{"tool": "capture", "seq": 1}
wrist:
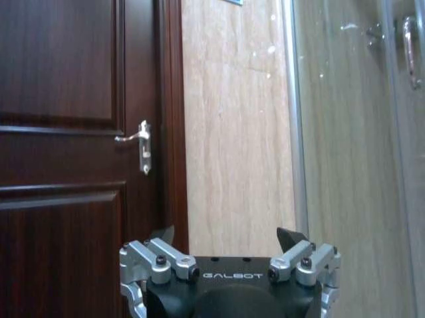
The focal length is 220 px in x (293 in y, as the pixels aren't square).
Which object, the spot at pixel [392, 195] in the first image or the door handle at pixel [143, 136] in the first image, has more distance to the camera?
The more distant is the door handle at pixel [143, 136] in the first image.
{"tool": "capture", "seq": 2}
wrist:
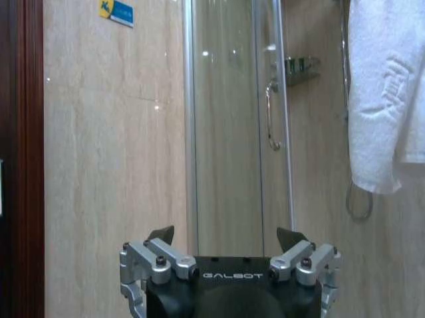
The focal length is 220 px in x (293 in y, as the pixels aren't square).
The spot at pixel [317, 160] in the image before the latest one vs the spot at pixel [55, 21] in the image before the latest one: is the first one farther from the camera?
Yes
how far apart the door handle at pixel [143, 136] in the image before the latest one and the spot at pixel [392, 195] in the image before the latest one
roughly 825 mm
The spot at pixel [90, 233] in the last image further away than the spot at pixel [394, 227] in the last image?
No
